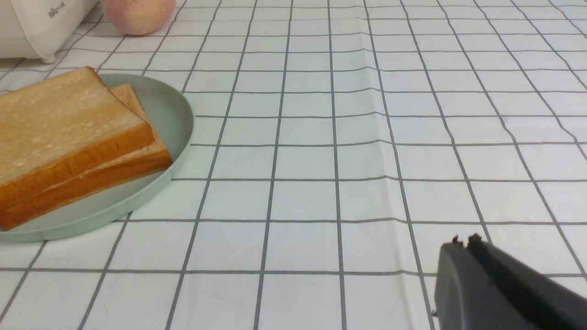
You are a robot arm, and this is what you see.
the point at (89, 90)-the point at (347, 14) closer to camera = The point at (89, 90)
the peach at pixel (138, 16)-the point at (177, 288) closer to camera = The point at (177, 288)
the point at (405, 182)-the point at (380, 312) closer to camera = The point at (380, 312)
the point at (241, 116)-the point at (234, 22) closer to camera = The point at (241, 116)
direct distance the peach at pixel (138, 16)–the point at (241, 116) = 0.20 metres
